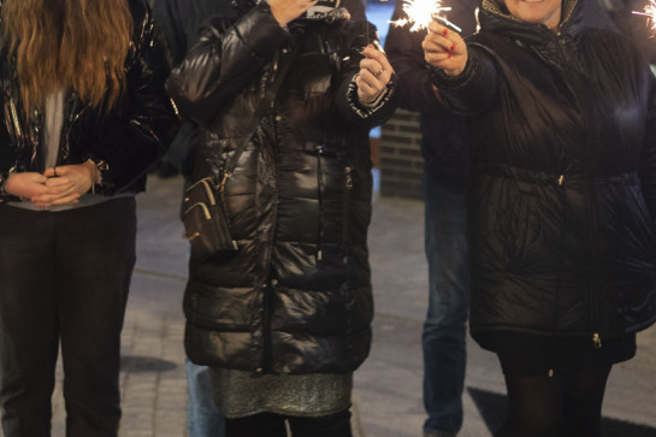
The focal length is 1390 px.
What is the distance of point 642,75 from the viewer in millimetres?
4291

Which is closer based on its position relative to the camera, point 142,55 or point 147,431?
point 142,55

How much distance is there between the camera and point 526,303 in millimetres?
4131

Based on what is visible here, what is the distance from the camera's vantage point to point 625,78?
423 centimetres

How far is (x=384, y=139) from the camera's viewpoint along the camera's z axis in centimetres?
1153

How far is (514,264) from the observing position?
415 cm

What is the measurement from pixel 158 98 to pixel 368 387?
259cm

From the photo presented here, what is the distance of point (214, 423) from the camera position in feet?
16.8

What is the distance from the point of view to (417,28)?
4.52 meters

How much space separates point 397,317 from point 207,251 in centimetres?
410

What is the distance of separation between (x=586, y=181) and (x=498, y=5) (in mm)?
613

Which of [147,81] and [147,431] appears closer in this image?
[147,81]

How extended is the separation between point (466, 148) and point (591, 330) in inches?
44.2

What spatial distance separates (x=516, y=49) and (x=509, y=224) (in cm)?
53

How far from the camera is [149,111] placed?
449 centimetres

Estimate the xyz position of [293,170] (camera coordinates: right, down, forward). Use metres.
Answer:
(-0.10, -0.14, 4.07)

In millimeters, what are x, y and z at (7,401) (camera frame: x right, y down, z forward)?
(-1025, 585, 4472)

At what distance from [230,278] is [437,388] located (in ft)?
5.10

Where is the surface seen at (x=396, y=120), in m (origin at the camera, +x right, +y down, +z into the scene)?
(0.57, -0.81, 11.48)

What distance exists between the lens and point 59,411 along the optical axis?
632 centimetres
